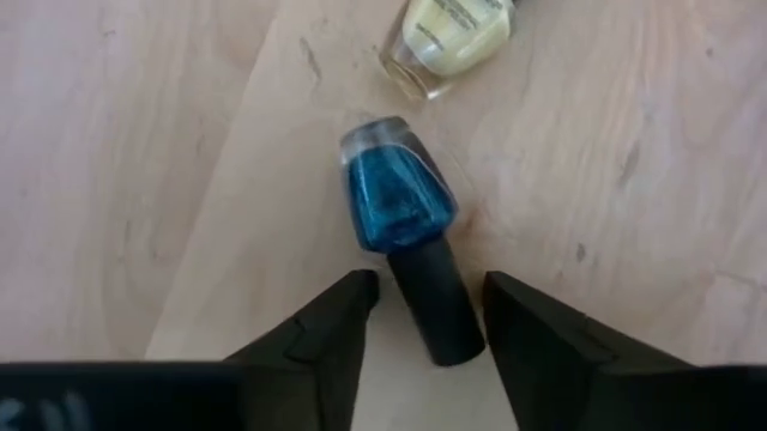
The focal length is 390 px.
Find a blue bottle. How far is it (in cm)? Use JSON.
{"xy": [403, 207], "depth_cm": 9.0}
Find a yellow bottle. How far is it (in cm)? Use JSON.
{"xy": [448, 31], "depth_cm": 9.4}
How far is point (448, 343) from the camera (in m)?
0.096
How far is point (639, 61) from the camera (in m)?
0.104
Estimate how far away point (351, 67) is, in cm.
10.7
